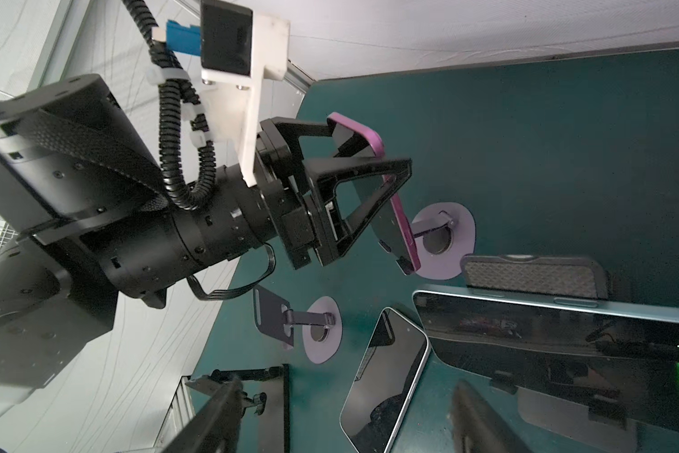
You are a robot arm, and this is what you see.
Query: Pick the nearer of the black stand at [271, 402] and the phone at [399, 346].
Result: the phone
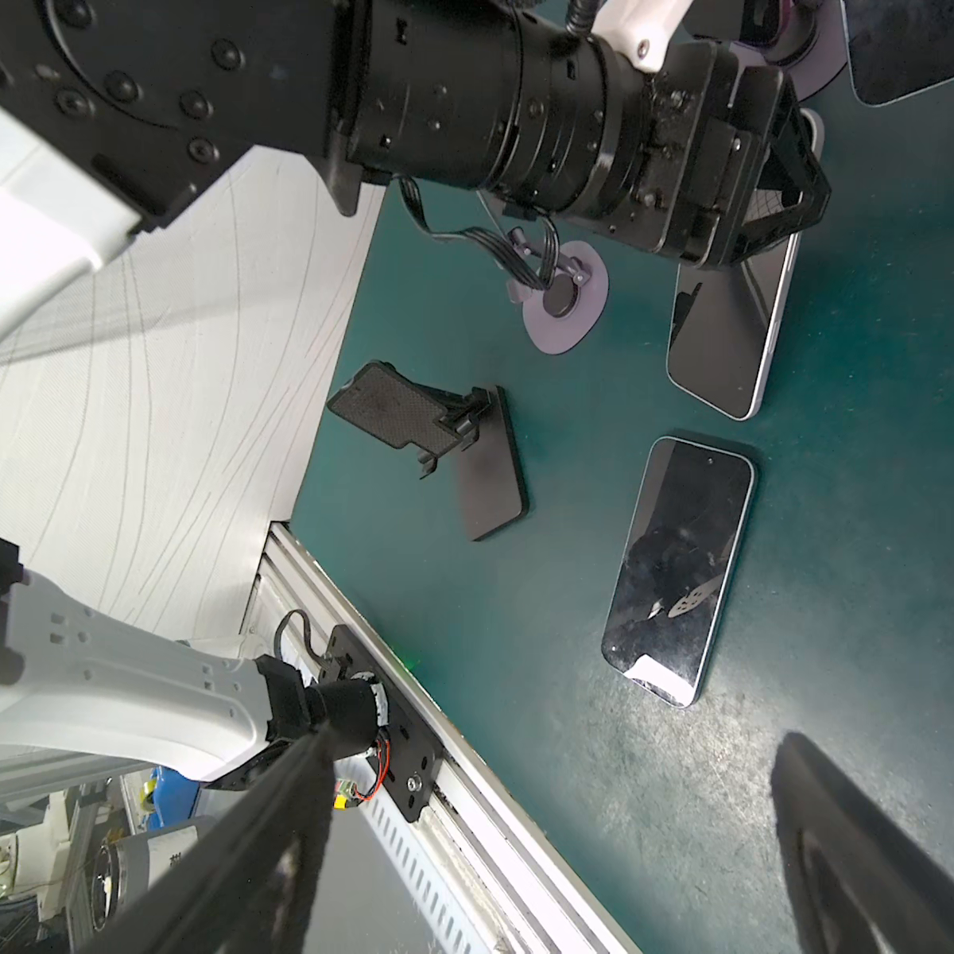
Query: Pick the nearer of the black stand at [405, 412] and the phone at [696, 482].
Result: the phone
